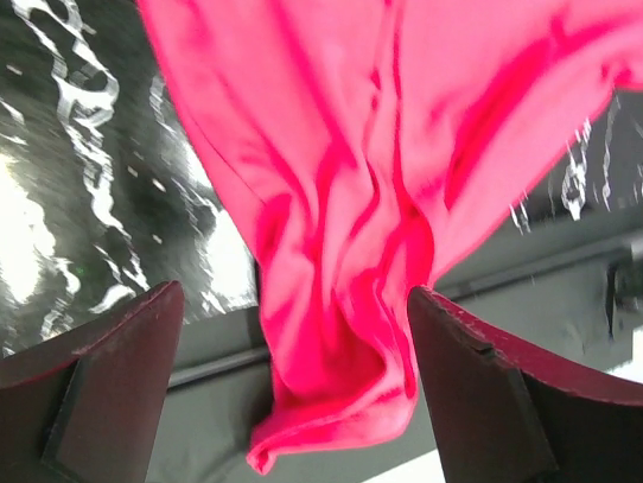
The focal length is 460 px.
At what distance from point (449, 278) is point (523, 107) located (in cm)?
13.2

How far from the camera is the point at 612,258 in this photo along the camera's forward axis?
416 mm

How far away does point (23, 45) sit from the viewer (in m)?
0.211

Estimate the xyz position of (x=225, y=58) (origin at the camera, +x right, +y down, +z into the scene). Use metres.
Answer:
(-0.052, -0.100, 0.250)

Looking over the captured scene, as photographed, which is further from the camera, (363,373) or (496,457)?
(363,373)

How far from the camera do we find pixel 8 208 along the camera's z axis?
22.2 centimetres

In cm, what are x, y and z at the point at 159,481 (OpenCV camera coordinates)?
(-10.0, 14.8, 28.0)

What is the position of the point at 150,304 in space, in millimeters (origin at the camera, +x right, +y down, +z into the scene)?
(-45, 16, 119)

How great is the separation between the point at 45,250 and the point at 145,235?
0.050 m

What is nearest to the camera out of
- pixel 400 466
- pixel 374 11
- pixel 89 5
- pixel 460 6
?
pixel 89 5

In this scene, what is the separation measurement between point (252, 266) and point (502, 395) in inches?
8.29

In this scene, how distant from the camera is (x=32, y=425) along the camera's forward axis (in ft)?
0.218

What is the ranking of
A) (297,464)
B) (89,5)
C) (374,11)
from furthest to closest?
(297,464) > (374,11) > (89,5)

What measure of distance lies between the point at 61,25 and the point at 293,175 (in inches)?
5.52

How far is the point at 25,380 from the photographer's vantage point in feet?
0.227

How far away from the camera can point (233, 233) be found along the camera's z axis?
0.272 meters

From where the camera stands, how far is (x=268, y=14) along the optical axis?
0.253 metres

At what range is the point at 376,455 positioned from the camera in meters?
0.346

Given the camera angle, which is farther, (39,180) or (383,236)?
(383,236)

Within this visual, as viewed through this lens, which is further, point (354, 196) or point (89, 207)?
point (354, 196)

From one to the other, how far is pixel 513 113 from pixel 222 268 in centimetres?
22.5

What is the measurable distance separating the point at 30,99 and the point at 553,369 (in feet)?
0.802

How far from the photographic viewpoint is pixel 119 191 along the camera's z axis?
242 mm
